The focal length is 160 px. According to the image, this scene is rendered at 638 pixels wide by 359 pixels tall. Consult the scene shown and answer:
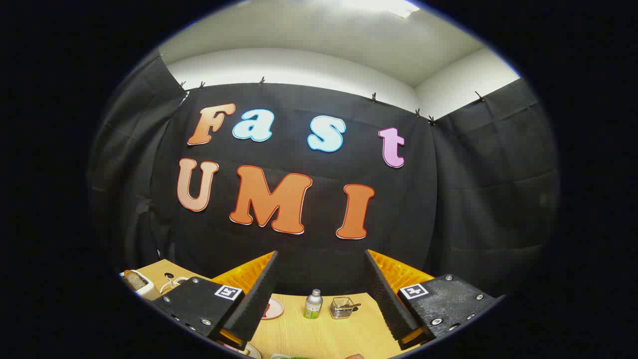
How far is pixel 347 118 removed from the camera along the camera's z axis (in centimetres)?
85.7

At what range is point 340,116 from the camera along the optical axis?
2.810 ft

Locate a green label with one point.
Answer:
(311, 308)

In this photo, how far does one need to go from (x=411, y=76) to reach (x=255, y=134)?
1.665 metres

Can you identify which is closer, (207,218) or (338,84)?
(207,218)

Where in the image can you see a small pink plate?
(272, 309)

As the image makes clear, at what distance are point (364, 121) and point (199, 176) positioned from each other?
0.975 metres

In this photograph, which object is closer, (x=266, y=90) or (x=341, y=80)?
(x=266, y=90)

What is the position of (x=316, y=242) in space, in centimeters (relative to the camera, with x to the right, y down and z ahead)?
(-3.3, 28.7, 69.0)

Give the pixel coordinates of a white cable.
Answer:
[172, 283]

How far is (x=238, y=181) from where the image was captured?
691 millimetres

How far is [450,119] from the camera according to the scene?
2.464ft

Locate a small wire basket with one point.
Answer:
[341, 307]

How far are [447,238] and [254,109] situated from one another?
135.4cm

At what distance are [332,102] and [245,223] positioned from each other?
0.896 meters

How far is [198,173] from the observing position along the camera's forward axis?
2.177ft

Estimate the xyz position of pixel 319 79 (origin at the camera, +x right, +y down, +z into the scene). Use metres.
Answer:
(-0.029, -0.937, 0.995)

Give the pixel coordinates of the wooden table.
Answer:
(319,334)

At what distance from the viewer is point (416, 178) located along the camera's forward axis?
83.3 cm

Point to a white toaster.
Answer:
(138, 284)

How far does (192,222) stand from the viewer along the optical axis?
619mm

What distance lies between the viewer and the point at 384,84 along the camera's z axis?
3.696 ft

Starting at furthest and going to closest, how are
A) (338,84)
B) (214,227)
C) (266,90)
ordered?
(338,84) → (266,90) → (214,227)
